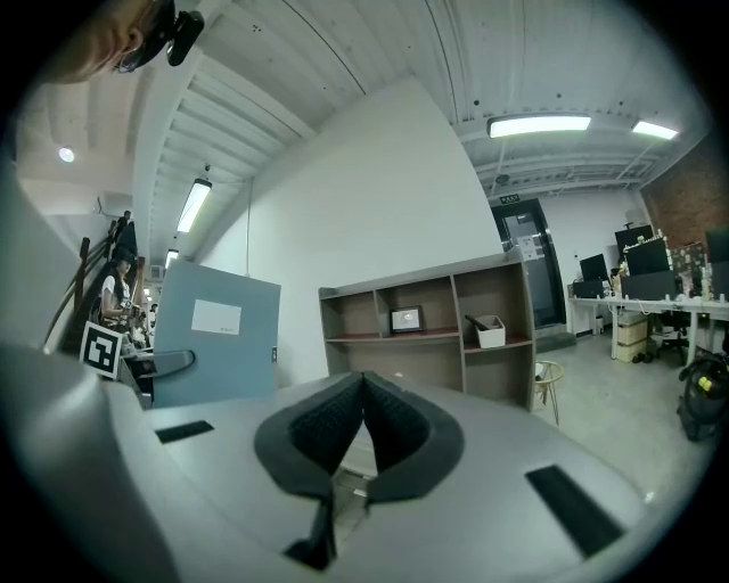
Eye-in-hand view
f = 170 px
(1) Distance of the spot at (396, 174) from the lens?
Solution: 0.807m.
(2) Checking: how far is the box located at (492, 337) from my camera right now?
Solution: 0.480m.
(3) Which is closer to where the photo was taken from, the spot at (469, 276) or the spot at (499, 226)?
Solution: The spot at (469, 276).
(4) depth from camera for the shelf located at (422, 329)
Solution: 0.700m.
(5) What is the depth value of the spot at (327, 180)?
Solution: 1.030m.
